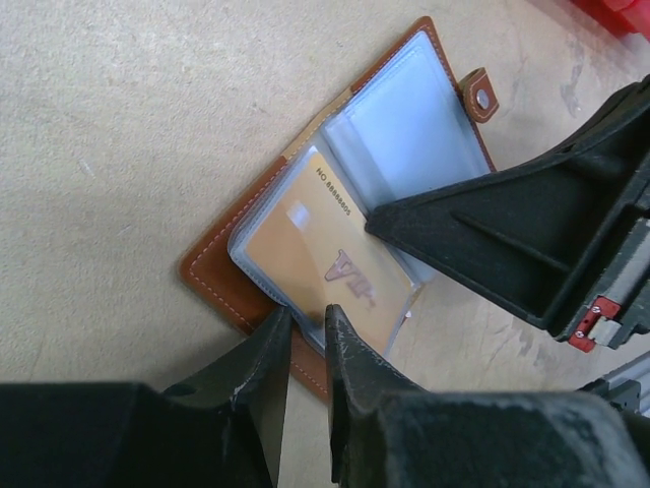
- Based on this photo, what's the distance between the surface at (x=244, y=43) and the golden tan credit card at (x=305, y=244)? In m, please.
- 0.076 metres
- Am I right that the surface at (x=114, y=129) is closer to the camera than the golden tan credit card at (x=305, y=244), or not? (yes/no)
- Yes
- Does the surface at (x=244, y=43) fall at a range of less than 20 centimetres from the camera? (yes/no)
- Yes
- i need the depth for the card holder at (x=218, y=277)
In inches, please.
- 5.5 inches
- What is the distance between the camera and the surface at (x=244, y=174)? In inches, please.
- 5.7 inches
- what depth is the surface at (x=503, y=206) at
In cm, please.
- 15.3 centimetres
